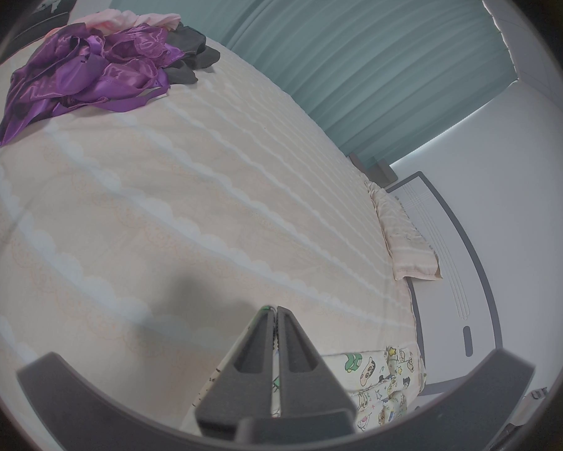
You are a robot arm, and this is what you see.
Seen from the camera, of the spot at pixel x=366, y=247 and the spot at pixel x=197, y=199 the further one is the spot at pixel x=366, y=247.
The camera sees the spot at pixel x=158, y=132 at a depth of 14.2 centimetres.
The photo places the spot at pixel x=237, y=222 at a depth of 17.1 centimetres.
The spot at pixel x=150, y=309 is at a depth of 8.3 centimetres.
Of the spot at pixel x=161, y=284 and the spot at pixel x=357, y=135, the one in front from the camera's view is the spot at pixel x=161, y=284.
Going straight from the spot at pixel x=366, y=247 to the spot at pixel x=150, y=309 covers 50.2 centimetres.
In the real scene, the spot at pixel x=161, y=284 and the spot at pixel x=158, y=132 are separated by 16.9 centimetres, point to point.
